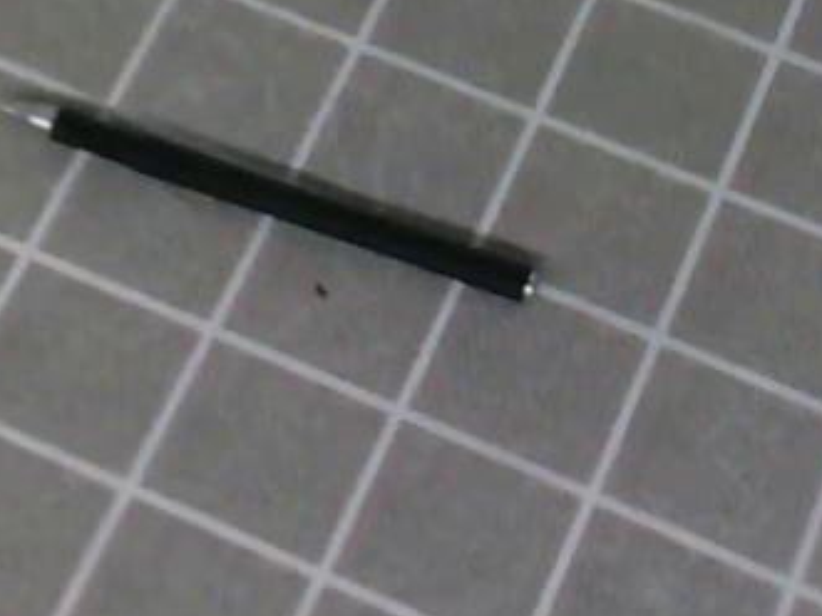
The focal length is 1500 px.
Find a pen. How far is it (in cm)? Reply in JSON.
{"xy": [281, 194], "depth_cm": 36.4}
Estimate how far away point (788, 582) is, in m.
0.341
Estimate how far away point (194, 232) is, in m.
0.365
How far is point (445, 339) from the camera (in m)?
0.359
